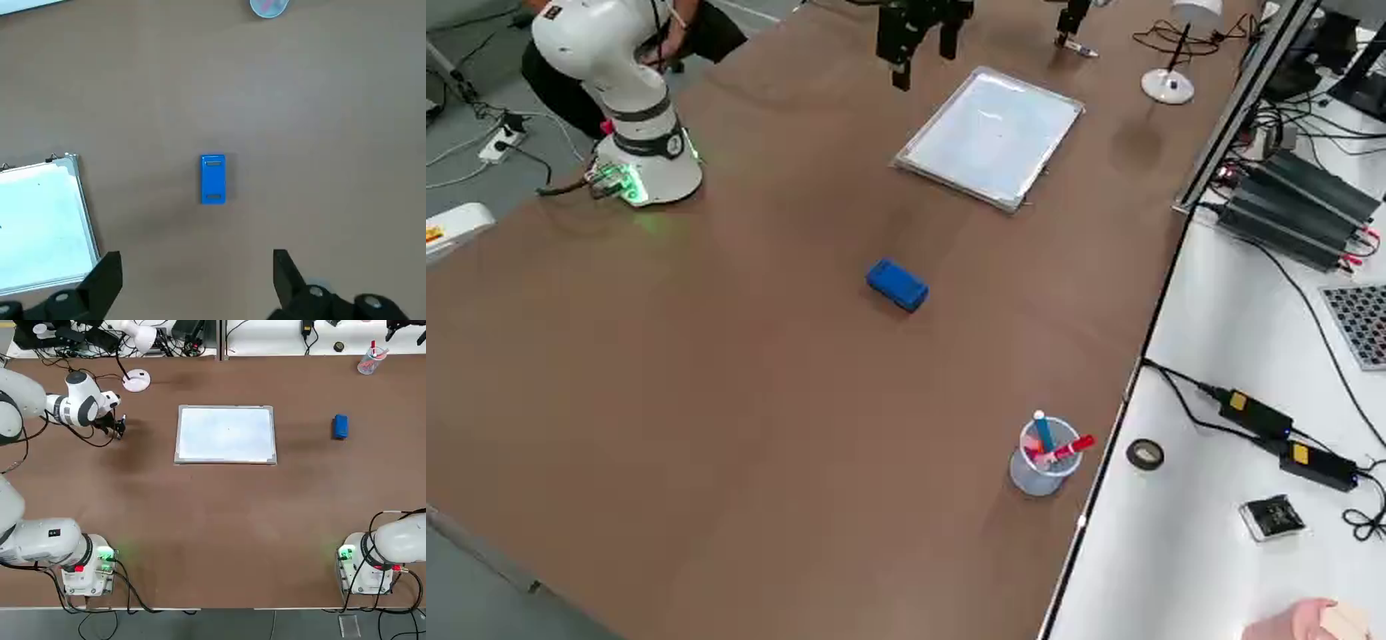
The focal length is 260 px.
[request] If I drew a straight line from the surface at (x=204, y=191) to the eraser near (x=213, y=178), how long would it be? Report lengths in mm. Roughly is fine.
[reply] 35
[request] Looking at this photo, what's the depth of the surface at (x=378, y=144)? Report lengths in mm. Roughly is fine.
[reply] 578
[request] How far apart are the surface at (x=128, y=167) and the surface at (x=49, y=48) in real space, point to point? Report lengths in mm. Roughly is fine.
[reply] 315
[request] How far does the camera sit from the surface at (x=49, y=48)? Report lengths in mm. Roughly is fine.
[reply] 568
[request] The surface at (x=204, y=191) is how far from the camera? Report lengths in mm. Roughly is fine.
[reply] 561
[request] How far away from the viewer does the eraser near (x=213, y=178) sit? Report lengths in mm. Roughly is fine.
[reply] 558
[request] What distance separates the surface at (x=144, y=235) from the camera? Report lengths in mm. Roughly is fine.
[reply] 609
[request] Based on this photo, what's the distance between the surface at (x=354, y=265) and the surface at (x=378, y=144)? Report lengths in mm. Roughly is fine.
[reply] 290
